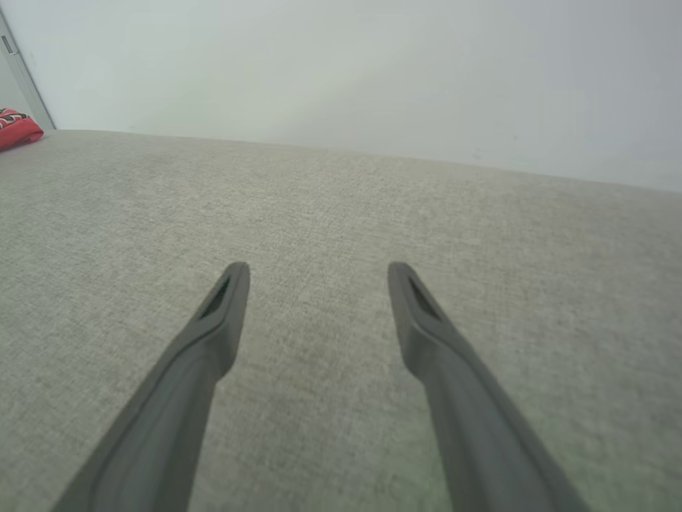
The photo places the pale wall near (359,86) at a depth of 44.7 cm.
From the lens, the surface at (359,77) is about 44.0 cm away.
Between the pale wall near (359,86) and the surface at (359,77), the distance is 1.0 cm.
